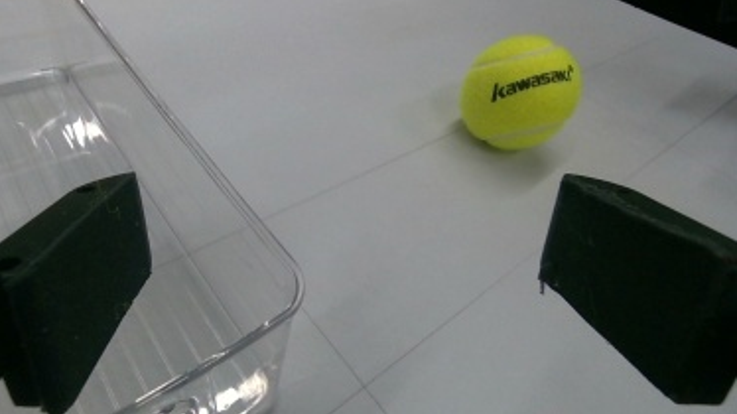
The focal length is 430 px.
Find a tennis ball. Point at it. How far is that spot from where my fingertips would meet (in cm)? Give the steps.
Where the fingertips would meet: at (338, 210), depth ~ 10.8 cm
Tennis ball: at (521, 91), depth ~ 23.3 cm
Ahead = object depth - fingertip depth = 23.3 - 10.8 = 12.5 cm
Right of the fingertips ~ 10.6 cm
Down from the fingertips ~ -7.1 cm
Straight-line distance = sqrt(ahead**2 + right**2 + down**2) = sqrt(12.5**2 + 10.6**2 + (-7.1)**2) = 17.9 cm
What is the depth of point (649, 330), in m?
0.068
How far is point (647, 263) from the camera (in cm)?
6.8
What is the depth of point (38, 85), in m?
0.250
